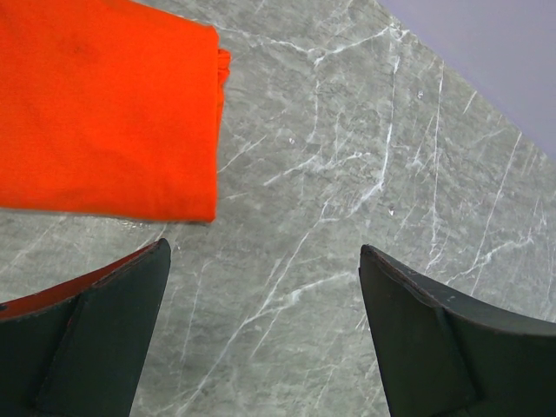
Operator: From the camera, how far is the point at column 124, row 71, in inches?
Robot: 11.6 in
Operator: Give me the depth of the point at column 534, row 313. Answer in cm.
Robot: 61.8 cm
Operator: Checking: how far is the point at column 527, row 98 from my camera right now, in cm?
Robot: 58.4 cm
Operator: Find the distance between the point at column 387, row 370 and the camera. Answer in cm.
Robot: 11.3 cm
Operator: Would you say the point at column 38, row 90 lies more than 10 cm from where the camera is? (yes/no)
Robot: Yes
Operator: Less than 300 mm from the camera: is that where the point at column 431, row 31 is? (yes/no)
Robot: No
